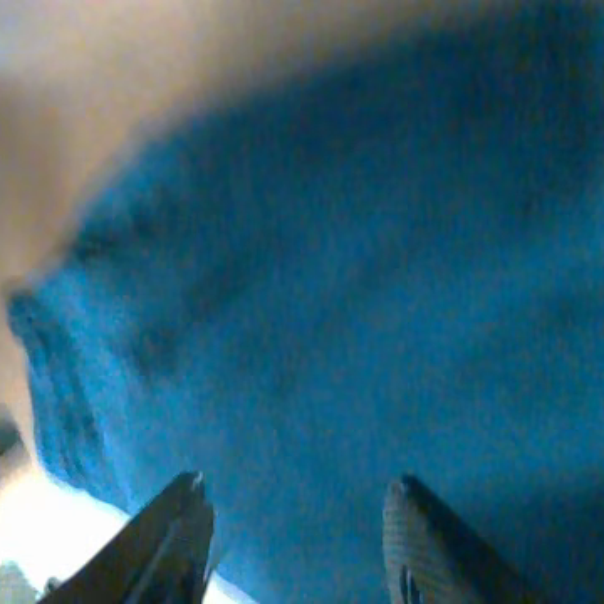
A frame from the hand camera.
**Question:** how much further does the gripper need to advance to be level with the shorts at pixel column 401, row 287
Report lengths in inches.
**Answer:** 5.5 in.

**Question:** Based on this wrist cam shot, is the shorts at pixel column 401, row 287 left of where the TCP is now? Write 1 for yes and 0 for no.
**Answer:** 0

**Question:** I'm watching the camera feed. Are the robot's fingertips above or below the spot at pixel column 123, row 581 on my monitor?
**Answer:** Above.

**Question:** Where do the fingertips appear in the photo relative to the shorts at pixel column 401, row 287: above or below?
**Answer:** Below.

